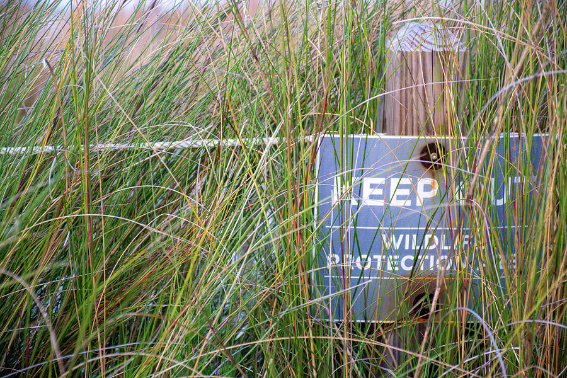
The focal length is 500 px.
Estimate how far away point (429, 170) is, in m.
0.654
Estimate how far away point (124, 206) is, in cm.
82.2
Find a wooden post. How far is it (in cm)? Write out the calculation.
Pixel: (423, 113)
Edges: (405, 358), (428, 25)
Apparent span = √((428 − 405)² + (358 − 25)²) = 334 px
True span ≈ 44.7 cm
Distance = focal length × true span / apparent span = 500 × 44.7 / 334 = 66.9 cm
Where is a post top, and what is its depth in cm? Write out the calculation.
Pixel: (424, 38)
Edges: (389, 38), (464, 44)
Apparent span = √((464 − 389)² + (44 − 38)²) = 75 px
True span ≈ 10.1 cm
Distance = focal length × true span / apparent span = 500 × 10.1 / 75 = 67.3 cm
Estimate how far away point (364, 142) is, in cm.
67.9
